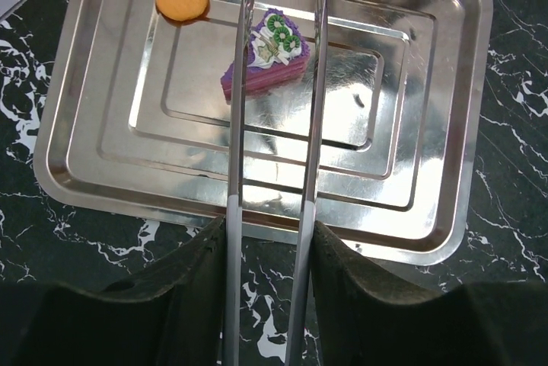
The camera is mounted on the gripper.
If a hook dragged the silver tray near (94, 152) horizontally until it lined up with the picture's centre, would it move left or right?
Right.
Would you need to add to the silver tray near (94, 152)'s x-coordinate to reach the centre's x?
Yes.
